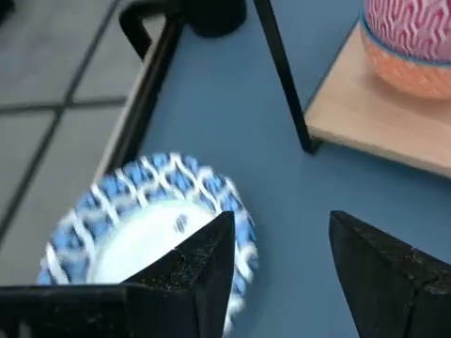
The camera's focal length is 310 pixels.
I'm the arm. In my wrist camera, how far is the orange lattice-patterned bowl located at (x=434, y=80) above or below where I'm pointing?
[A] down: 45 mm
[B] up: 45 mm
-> B
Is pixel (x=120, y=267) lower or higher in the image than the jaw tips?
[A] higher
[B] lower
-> B
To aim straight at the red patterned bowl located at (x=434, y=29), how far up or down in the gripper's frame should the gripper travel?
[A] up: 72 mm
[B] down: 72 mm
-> A
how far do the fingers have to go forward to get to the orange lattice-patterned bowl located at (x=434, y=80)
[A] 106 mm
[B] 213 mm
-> A
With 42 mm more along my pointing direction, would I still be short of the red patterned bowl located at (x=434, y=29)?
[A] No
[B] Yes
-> B
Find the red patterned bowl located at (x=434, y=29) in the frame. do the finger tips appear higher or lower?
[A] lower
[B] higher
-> A
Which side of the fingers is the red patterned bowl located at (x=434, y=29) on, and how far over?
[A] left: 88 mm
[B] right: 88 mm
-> B
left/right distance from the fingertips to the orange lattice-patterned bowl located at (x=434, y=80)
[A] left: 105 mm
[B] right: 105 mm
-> B
